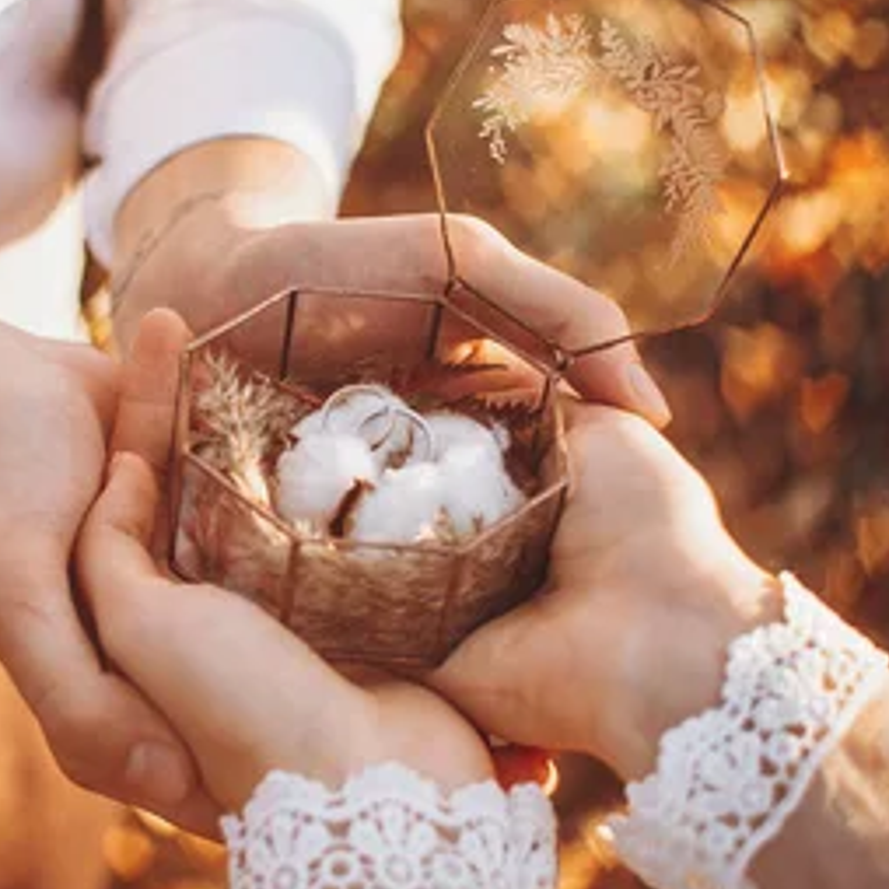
Give the depth of the shirt cuff at pixel 225,106 relative to the camera. A rough figure will do.

65 cm.

Which is nearer to us in this shot, the spot at pixel 404,568 or the spot at pixel 117,397?

The spot at pixel 404,568.

How far is the shirt cuff at pixel 225,106 to the lace cuff at pixel 747,754? A rough figure will do.

29 cm.

Less than 30 cm between the lens and the lace cuff at pixel 747,754? Reply YES or NO.

NO.

How much distance separates the camera from the spot at pixel 495,866? A rough figure will do.

48 cm.

From the camera's point of view, is the spot at pixel 792,862 more than 30 cm away? Reply YES or NO.

YES.

